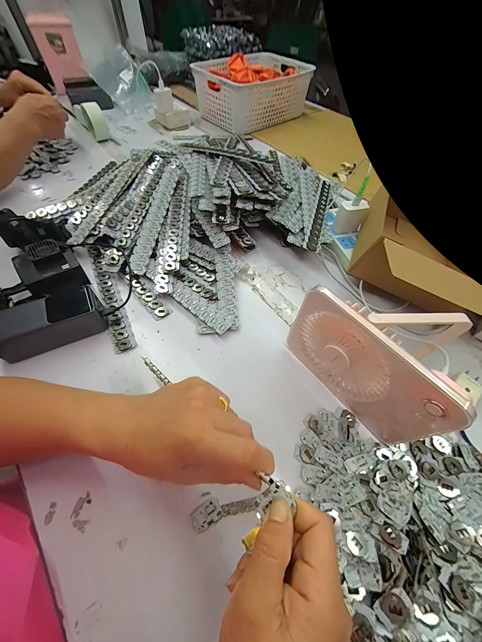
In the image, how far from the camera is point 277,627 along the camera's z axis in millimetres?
133

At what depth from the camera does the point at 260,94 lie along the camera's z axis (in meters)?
0.698

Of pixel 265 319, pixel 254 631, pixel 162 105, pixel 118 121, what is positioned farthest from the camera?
pixel 118 121

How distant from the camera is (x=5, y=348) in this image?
30.3 centimetres

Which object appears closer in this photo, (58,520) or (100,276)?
(58,520)

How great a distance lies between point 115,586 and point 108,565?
1.7 cm

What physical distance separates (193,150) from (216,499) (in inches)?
24.90

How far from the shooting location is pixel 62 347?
34.3 centimetres

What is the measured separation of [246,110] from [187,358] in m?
0.783

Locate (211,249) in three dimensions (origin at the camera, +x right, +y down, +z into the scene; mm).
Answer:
(-54, -130, 439)

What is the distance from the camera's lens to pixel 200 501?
9.95 inches

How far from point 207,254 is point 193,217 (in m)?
0.087

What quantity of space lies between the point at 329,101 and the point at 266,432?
6.365 feet

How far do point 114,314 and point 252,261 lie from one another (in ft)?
0.847

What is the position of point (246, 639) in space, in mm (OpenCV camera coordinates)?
(3, 174, 132)

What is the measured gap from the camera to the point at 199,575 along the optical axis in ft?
0.735

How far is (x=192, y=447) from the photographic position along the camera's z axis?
0.553ft

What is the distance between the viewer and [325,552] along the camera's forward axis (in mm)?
154

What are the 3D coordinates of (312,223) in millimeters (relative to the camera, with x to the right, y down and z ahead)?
(135, -184, 453)

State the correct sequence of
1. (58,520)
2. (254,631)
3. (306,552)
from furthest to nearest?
(58,520)
(306,552)
(254,631)

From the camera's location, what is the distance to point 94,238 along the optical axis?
0.431 m

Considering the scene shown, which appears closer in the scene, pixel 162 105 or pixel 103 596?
pixel 103 596

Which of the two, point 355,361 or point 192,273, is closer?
point 355,361
